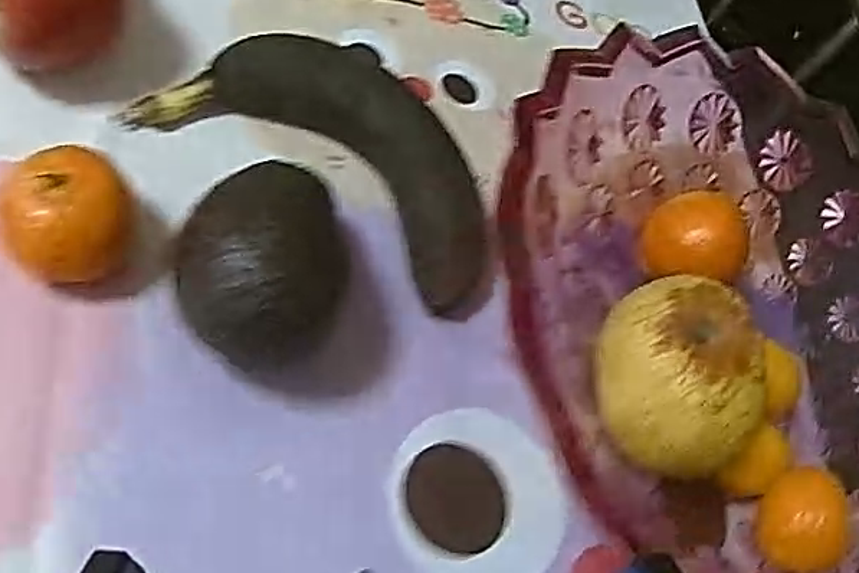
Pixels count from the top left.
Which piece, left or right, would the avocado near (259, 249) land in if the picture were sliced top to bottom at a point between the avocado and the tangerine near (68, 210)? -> Right.
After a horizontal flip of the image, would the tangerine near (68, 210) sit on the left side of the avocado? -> No.
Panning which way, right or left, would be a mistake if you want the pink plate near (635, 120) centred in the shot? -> Left.
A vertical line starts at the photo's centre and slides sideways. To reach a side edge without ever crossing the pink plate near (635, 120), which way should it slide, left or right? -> Left.
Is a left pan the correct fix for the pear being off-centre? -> No.
